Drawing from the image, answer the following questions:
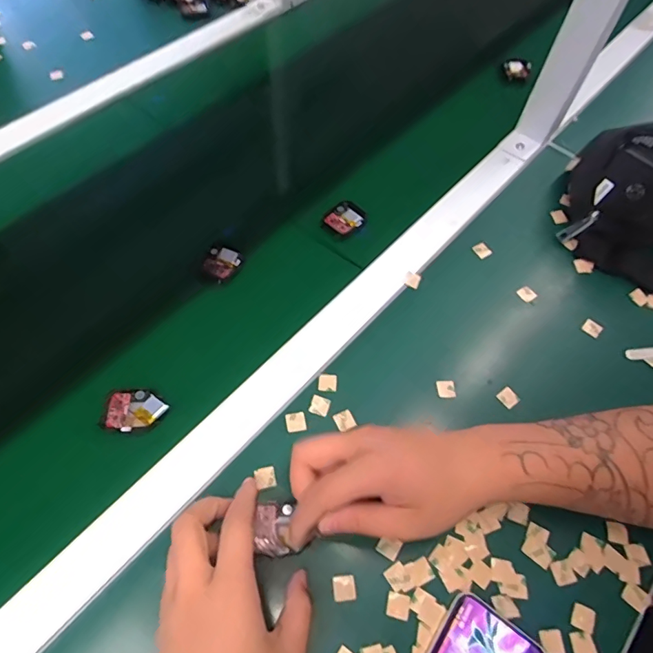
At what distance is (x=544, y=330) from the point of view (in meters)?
0.467

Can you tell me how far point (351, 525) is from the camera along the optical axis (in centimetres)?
31.0

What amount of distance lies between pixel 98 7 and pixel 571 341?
798 millimetres

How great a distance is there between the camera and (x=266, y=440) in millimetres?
388

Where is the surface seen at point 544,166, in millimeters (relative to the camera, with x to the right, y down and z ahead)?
(274, -201, 590)

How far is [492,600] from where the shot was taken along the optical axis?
0.337m

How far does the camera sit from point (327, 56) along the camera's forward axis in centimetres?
77.4

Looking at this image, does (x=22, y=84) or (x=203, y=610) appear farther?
(x=22, y=84)

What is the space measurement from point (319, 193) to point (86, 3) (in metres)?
0.470

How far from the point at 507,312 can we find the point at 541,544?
216mm

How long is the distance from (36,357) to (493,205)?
0.520 meters

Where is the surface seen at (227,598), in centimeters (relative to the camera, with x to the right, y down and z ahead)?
(-5.8, 15.9, 27.4)

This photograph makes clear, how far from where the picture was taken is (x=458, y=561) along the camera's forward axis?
1.155 feet

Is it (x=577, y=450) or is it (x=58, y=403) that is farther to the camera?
(x=58, y=403)

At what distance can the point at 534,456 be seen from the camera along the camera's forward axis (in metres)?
0.326

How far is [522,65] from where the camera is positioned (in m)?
0.661

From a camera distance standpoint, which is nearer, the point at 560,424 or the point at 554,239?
the point at 560,424

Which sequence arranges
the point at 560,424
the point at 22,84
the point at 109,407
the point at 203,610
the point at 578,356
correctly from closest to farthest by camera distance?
the point at 203,610, the point at 560,424, the point at 109,407, the point at 578,356, the point at 22,84

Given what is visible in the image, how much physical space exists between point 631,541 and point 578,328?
19.2 centimetres

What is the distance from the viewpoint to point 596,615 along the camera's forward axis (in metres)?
0.341

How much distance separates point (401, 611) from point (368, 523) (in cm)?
8.2

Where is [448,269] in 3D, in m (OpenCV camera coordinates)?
(0.127, -0.059, 0.487)

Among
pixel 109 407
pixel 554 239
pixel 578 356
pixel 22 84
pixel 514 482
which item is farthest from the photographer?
pixel 22 84
